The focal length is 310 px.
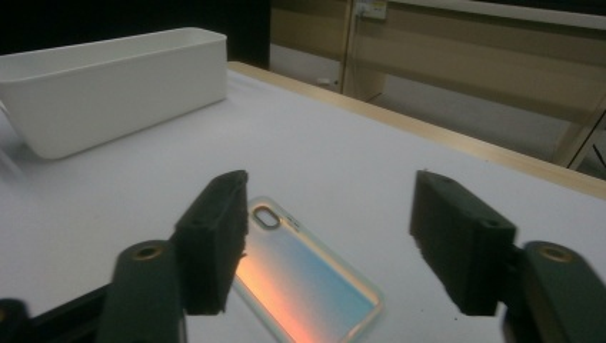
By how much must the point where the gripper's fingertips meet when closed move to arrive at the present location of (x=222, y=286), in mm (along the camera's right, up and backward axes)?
(-28, -21, 38)

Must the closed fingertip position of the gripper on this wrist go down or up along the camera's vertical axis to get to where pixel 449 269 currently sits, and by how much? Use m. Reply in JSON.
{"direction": "down", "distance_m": 0.019}

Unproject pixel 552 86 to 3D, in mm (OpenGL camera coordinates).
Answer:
(1079, 367, -1331)

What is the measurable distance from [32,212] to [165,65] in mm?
219

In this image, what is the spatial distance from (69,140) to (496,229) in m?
0.410

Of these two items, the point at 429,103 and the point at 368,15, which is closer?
the point at 368,15

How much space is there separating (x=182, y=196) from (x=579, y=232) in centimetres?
38.0

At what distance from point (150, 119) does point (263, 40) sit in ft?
3.894

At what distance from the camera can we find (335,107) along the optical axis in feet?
1.612

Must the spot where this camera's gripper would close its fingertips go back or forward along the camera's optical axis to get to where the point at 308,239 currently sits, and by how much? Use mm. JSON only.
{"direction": "forward", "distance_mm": 156}

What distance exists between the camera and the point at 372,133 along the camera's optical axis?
0.428 meters

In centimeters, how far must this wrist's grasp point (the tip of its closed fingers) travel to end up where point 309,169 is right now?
24.0

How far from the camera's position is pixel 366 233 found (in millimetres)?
277

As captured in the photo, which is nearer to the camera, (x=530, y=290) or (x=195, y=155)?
(x=530, y=290)

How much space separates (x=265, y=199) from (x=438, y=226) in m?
0.234

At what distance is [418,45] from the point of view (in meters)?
1.580

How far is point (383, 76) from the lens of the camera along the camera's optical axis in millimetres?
2318

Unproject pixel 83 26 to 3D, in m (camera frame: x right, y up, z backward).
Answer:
(-0.603, 0.399, -0.849)

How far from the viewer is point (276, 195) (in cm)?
31.5

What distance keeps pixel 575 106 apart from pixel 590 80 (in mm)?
112

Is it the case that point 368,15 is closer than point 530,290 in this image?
No

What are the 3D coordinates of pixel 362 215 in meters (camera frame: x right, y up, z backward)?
(0.057, -0.042, -0.296)

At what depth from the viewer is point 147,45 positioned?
459 mm

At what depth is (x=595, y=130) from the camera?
4.207 feet

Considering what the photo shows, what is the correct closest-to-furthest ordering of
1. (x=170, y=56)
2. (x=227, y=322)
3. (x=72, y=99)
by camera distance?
(x=227, y=322)
(x=72, y=99)
(x=170, y=56)

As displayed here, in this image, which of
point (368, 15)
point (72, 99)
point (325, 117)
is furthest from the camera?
point (368, 15)

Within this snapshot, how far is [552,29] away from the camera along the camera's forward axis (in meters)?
1.244
